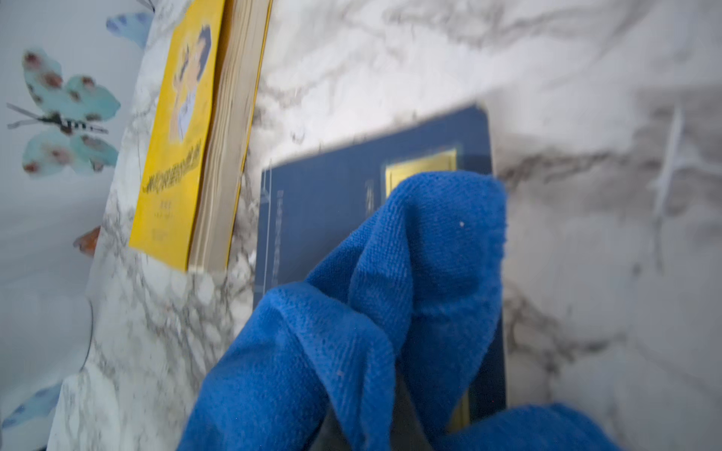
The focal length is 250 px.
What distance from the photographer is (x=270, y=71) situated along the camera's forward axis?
185mm

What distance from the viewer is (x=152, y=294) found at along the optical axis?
9.35 inches

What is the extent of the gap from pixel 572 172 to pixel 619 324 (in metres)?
0.046

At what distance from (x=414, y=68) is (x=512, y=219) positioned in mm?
80

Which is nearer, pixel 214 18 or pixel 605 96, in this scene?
pixel 605 96

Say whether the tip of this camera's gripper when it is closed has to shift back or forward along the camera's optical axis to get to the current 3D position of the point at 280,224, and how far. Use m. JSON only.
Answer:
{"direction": "forward", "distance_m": 0.051}

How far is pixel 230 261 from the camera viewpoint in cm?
18.0

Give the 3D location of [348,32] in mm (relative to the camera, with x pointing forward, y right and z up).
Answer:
(149, -8, 106)

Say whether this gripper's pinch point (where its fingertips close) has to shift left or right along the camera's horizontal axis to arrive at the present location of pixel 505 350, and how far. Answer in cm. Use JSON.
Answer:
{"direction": "right", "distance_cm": 5.0}

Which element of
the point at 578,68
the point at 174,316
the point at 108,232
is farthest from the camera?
the point at 108,232

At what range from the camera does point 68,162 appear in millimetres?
362

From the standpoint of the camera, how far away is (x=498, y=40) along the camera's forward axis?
10.4cm

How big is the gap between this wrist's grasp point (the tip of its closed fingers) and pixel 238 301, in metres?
0.112

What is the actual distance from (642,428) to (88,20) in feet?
2.060

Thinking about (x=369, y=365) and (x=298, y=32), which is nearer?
(x=369, y=365)

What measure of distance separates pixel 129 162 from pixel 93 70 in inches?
6.55

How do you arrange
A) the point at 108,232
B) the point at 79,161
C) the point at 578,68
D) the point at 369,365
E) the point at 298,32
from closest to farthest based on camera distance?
the point at 369,365, the point at 578,68, the point at 298,32, the point at 108,232, the point at 79,161

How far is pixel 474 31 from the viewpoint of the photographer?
0.359 ft

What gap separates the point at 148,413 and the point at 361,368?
25.8cm

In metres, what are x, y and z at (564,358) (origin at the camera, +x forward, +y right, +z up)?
(0.081, 0.065, -0.040)

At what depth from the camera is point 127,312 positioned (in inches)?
10.36

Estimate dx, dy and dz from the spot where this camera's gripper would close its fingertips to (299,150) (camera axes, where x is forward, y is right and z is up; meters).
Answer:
(0.062, -0.039, 0.094)

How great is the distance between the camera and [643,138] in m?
0.078

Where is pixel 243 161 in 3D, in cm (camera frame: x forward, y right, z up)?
(18.6, -8.7, 4.3)

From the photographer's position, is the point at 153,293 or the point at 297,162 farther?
the point at 153,293

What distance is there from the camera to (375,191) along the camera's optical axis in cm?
11.1
